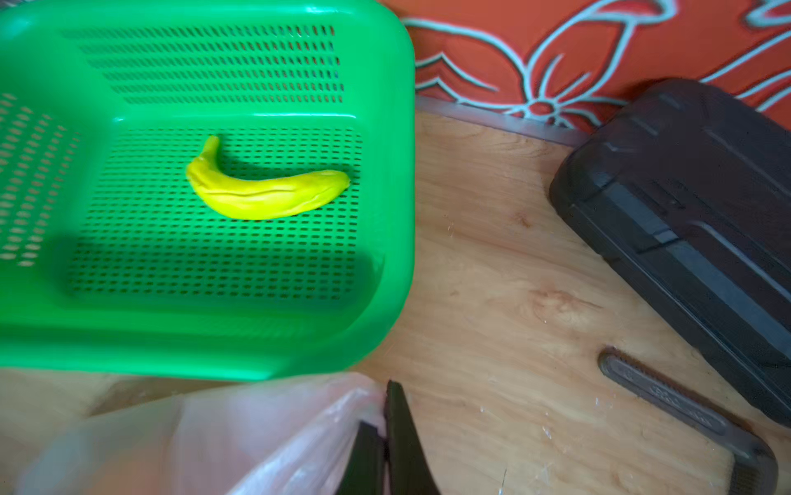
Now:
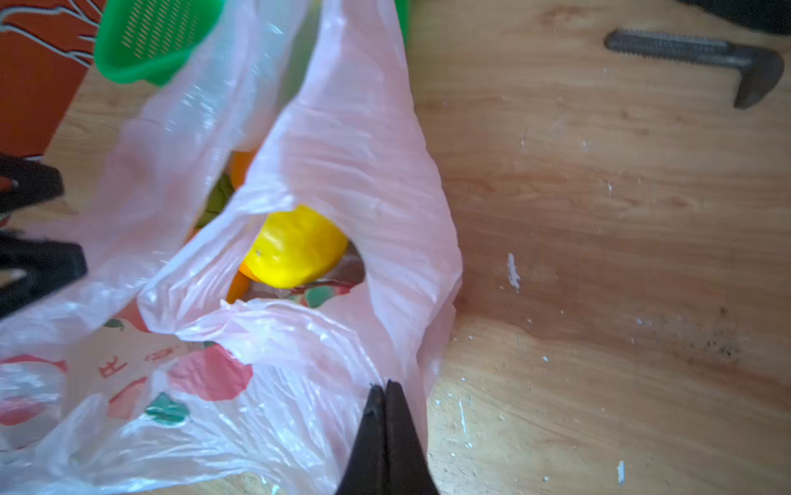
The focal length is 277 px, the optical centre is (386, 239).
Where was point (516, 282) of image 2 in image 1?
out of view
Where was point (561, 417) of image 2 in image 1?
out of view
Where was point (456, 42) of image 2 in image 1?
[430, 298]
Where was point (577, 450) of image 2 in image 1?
out of view
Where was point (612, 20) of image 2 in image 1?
[606, 329]
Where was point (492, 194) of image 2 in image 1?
out of view
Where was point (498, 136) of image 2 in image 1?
[471, 472]
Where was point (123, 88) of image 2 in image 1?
out of view
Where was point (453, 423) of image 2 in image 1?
out of view
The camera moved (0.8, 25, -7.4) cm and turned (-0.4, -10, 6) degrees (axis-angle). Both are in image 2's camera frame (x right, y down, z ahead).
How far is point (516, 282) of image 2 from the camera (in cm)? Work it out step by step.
Match in image 1: out of view, so can't triangulate
Depth ≈ 23.3 cm
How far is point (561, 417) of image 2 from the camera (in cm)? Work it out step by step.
Match in image 1: out of view, so can't triangulate
Depth ≈ 20.2 cm
